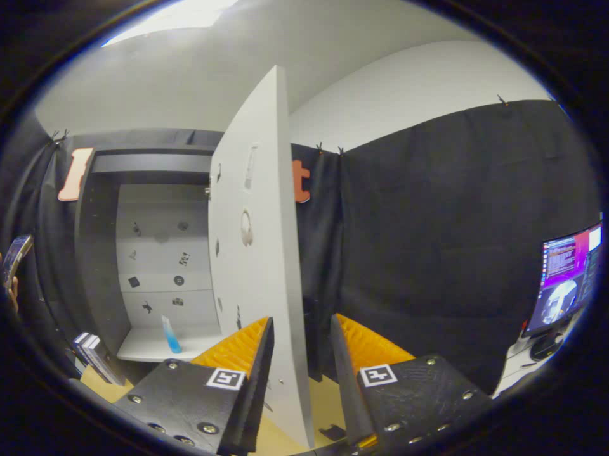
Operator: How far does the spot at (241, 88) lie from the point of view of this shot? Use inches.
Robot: 61.9
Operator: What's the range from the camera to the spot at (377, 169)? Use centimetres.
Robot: 120.2
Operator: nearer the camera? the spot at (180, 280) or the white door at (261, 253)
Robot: white door at (261, 253)
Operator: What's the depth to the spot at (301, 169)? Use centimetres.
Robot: 134.0
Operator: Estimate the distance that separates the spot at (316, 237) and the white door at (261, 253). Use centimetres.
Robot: 111.7
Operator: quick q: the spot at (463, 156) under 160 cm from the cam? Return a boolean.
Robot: True
